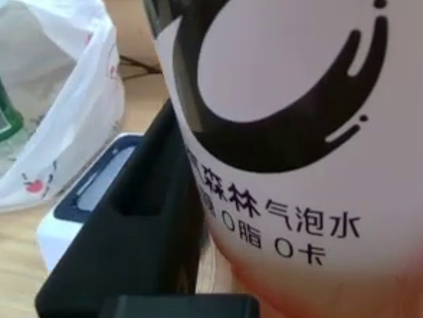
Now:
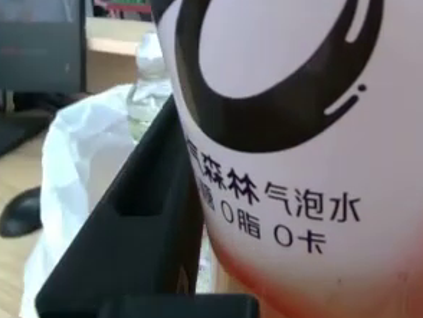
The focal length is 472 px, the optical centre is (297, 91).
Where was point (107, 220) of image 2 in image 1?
on the gripper
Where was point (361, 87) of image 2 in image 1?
moved
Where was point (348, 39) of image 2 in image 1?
moved
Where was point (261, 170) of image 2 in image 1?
moved
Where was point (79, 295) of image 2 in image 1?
on the gripper
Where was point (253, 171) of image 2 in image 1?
moved
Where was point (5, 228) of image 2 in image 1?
out of view
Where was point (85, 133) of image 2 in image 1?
out of view
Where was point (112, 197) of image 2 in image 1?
on the gripper
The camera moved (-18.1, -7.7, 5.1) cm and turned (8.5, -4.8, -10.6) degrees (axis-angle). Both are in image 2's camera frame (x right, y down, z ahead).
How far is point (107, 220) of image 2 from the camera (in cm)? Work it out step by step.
In image 1: it moves with the camera, so can't triangulate
Depth by eye ≈ 7.8 cm
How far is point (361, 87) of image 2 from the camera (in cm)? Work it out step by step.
In image 1: it moved, so can't triangulate
Depth by eye ≈ 5.9 cm
